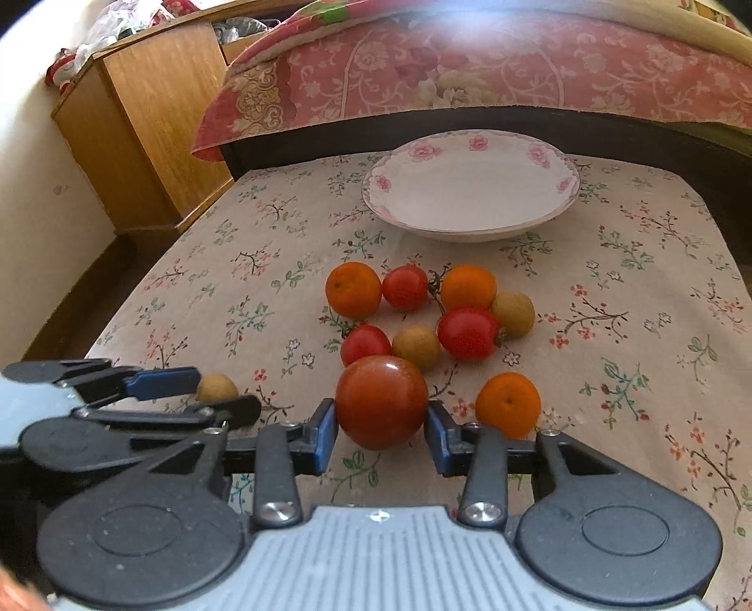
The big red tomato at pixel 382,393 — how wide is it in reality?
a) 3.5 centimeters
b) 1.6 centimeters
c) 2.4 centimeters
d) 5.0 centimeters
a
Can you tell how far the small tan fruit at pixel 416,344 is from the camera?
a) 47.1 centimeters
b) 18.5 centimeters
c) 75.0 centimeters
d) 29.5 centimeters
b
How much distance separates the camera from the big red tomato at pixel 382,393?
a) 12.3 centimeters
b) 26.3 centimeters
a
